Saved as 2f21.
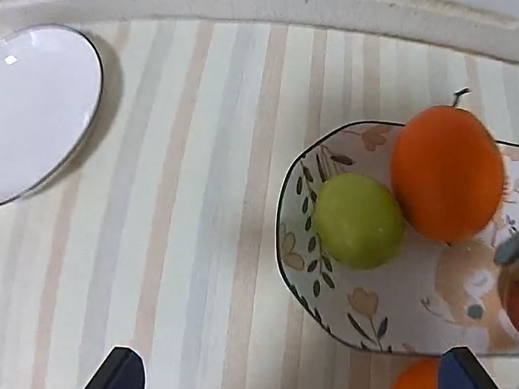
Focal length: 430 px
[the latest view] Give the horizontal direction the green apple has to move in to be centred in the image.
Left
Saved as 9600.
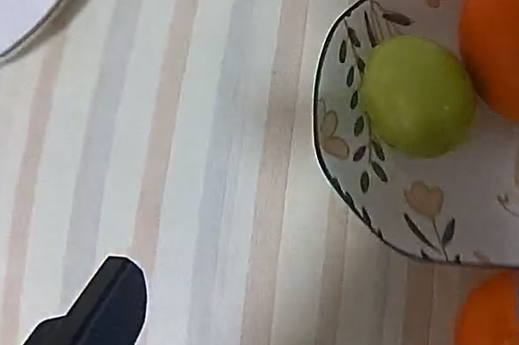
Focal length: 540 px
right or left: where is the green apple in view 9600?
Right
